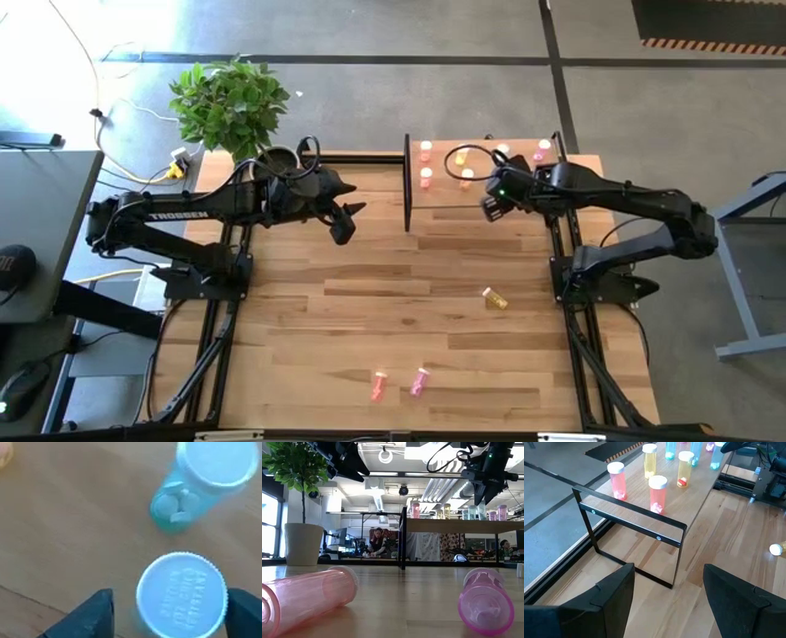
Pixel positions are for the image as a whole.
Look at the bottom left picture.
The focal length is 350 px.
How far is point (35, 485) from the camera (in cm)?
16.3
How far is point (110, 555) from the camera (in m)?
0.16
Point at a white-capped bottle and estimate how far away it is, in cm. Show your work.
Position in the image: (182, 598)
Edge pixels: (136, 598), (226, 598)
Size in the image = 226 - 136 = 90 px
Actual size ≈ 2.5 cm
Depth = focal length · actual size / size in the image = 350 · 2.5 / 90 = 9.7 cm
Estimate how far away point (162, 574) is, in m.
0.10
